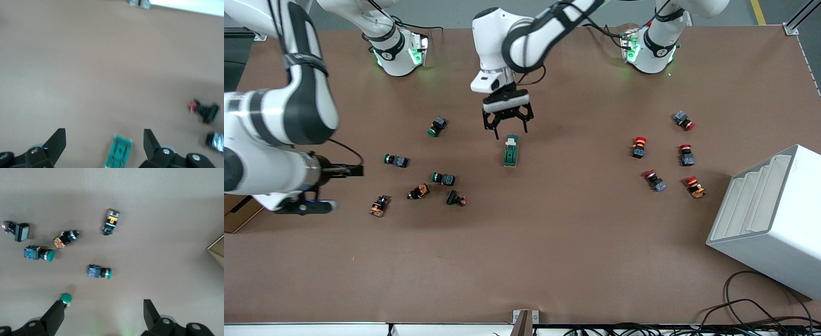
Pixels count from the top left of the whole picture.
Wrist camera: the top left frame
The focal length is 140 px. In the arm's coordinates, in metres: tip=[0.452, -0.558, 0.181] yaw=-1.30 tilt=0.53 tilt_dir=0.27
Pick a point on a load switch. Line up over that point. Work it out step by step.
Load switch: at (119, 154)
Where the gripper would land: (109, 142)
Gap right in the picture ≈ 0.021 m
Gap up in the picture ≈ -0.025 m
Picture right, in the arm's axes = (cos(yaw), sin(yaw)) = (cos(-1.30), sin(-1.30)) = (0.267, -0.964)
Picture up, in the arm's axes = (-sin(yaw), cos(yaw)) = (0.964, 0.267)
Move = gap right * picture right + gap up * picture up = 0.021 * (0.267, -0.964) + (-0.025) * (0.964, 0.267) = (-0.018, -0.027) m
Goal = tip + move = (0.452, -0.558) + (-0.018, -0.027) = (0.434, -0.585) m
Distance to move = sqrt((-0.018)^2 + (-0.027)^2) = 0.032 m
Already lined up (within 0.02 m)? 0.032 >= 0.02, so no
